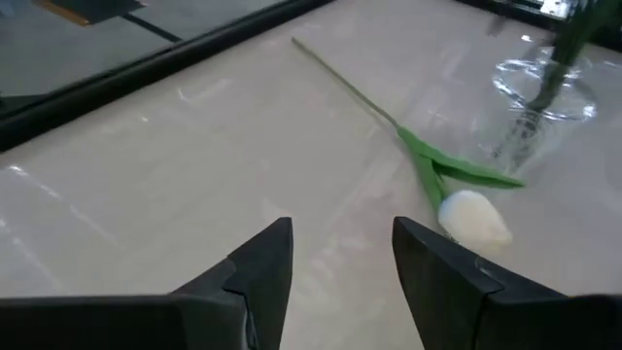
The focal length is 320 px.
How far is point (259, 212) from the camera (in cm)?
22.5
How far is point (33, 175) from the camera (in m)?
0.226
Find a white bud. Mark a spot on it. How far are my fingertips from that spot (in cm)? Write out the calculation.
Where the fingertips would meet: pixel (343, 233), depth ≈ 11.0 cm
White bud: pixel (474, 216), depth ≈ 19.6 cm
Ahead = object depth − fingertip depth = 19.6 − 11.0 = 8.6 cm
Right of the fingertips ≈ 9.0 cm
Down from the fingertips ≈ 0.5 cm
Straight-line distance = √(ahead² + right² + down²) = √(8.6² + 9.0² + 0.5²) = 12.5 cm
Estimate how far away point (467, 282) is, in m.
0.063
